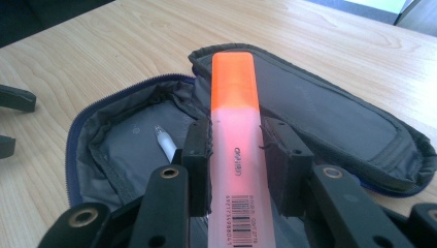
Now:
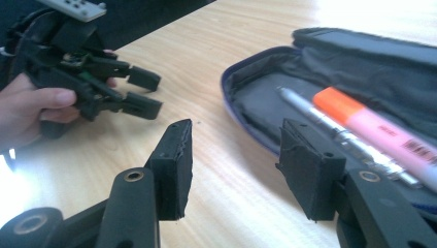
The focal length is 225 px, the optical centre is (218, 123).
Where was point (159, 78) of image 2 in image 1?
[35, 97]
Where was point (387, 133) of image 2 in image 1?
hidden
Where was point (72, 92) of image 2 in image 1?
out of view
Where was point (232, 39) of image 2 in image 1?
[144, 45]
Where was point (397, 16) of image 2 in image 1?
[321, 34]
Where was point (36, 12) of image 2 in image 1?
out of view
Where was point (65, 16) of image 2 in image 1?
out of view
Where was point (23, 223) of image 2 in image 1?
on the gripper
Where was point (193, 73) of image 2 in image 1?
[84, 90]
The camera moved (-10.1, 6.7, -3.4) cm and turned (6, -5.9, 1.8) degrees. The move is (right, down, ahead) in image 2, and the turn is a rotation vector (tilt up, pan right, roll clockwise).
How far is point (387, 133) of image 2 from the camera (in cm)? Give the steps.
Same point in image 1: hidden, so can't triangulate
Depth: about 17.2 cm
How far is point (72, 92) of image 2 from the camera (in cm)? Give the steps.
Same point in image 1: out of view, so can't triangulate
Depth: about 20.8 cm
